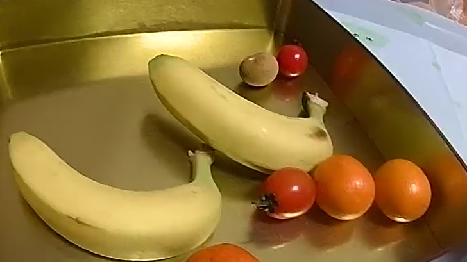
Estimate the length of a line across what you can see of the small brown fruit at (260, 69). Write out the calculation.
True span: about 3.1 cm
Edges: (241, 79), (277, 61)
Apparent span = sqrt((277 - 241)^2 + (79 - 61)^2) = 40 px
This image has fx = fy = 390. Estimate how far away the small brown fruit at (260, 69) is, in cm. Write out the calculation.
Distance from the camera = focal length * true span / apparent span = 390 * 3.1 / 40 = 30.2 cm
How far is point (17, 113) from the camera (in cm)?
25.2
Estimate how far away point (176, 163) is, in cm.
23.8
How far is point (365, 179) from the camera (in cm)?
20.6
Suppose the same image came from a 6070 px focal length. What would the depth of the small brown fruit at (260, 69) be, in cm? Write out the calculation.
Distance from the camera = focal length * true span / apparent span = 6070 * 3.1 / 40 = 470.4 cm
